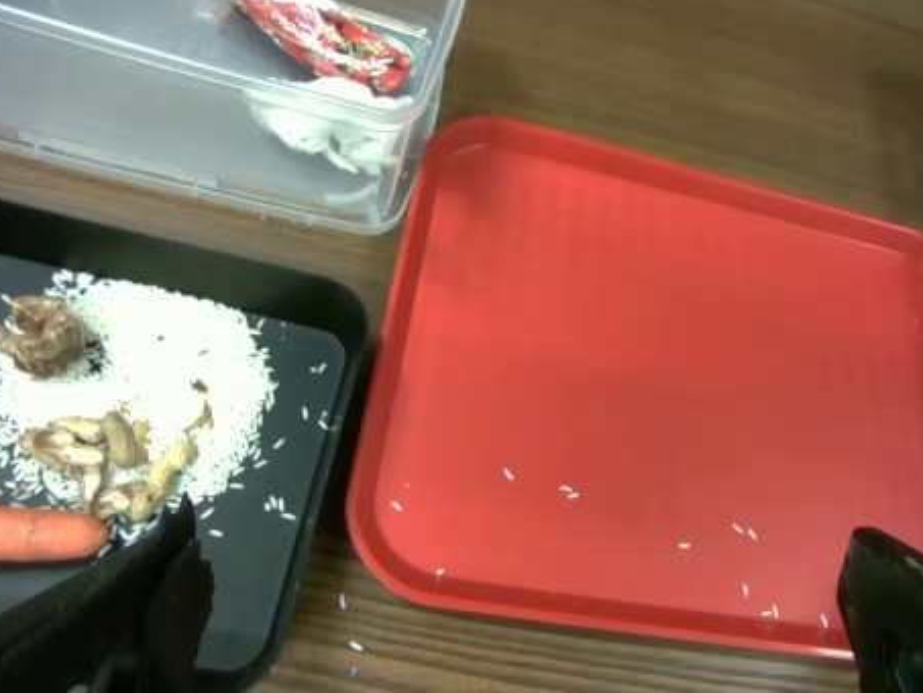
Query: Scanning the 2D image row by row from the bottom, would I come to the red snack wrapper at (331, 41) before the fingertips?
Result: No.
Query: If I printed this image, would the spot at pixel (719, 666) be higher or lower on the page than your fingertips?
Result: The spot at pixel (719, 666) is lower in the image.
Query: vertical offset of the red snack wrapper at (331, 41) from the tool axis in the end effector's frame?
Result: Shift 5.1 cm up.
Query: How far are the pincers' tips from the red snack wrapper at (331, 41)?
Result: Looks like 41.6 cm.
